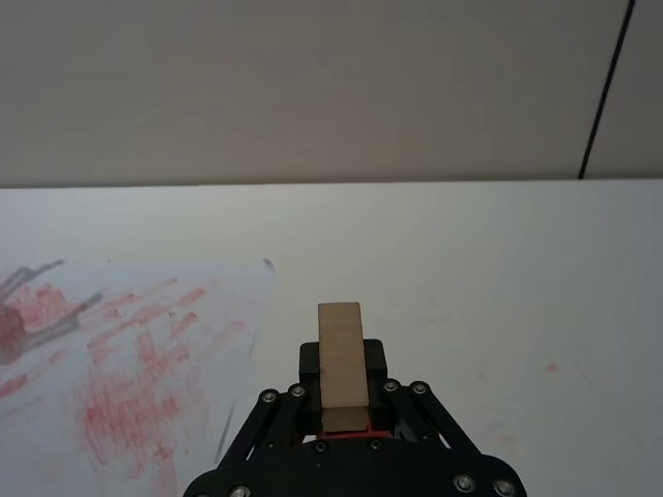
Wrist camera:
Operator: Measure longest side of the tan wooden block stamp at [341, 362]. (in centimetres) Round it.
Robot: 5 cm
